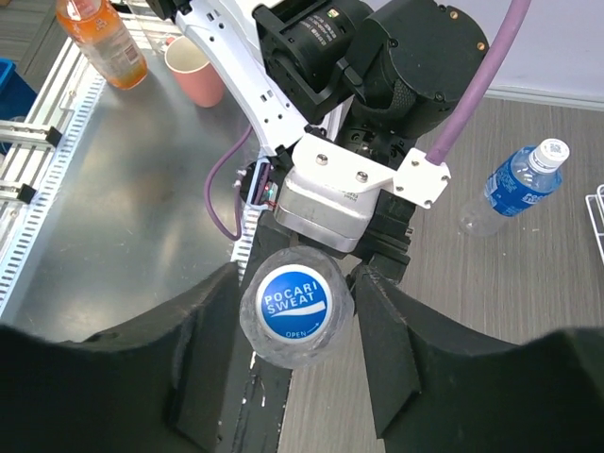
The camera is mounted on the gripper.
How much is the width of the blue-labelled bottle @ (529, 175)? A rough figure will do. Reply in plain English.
Best guess: 57mm.
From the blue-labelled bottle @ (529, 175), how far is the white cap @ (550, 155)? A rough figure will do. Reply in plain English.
Roughly 30mm.
